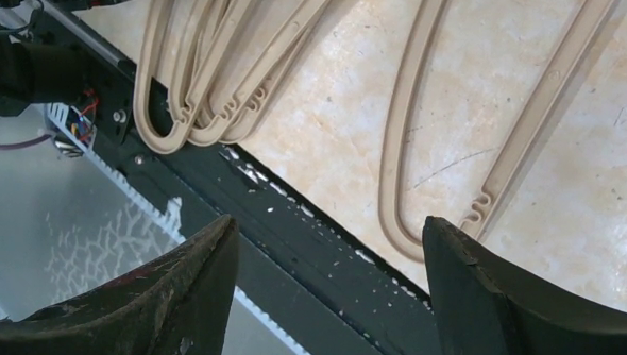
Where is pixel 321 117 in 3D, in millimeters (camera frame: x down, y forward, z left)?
(-49, 377, -7)

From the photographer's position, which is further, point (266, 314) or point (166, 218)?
point (166, 218)

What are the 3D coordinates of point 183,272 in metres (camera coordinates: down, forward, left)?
(0.020, 0.099, 0.027)

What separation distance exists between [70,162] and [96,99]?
104mm

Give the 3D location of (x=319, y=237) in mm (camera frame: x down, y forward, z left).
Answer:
(51, 398, -6)

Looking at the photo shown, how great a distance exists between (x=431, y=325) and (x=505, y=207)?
4.39 inches

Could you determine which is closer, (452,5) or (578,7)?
(578,7)

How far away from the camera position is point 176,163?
0.474 meters

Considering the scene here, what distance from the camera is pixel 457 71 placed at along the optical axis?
1.021 ft

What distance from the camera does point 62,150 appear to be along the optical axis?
1.902 feet

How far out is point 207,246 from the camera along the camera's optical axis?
4.58 inches

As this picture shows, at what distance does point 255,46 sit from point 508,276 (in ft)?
1.144

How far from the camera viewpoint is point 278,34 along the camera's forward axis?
381 mm

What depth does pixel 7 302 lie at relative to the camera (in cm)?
71.5

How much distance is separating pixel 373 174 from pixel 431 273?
0.227 meters

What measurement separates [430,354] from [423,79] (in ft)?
0.697

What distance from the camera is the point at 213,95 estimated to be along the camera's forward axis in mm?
437

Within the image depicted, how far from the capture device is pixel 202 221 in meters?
0.463

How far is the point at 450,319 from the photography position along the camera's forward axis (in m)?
0.116

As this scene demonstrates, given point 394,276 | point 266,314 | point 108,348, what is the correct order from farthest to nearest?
point 266,314, point 394,276, point 108,348

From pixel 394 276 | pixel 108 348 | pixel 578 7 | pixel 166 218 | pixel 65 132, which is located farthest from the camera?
pixel 65 132

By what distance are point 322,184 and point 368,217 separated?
0.048 m

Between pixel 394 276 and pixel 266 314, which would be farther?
pixel 266 314
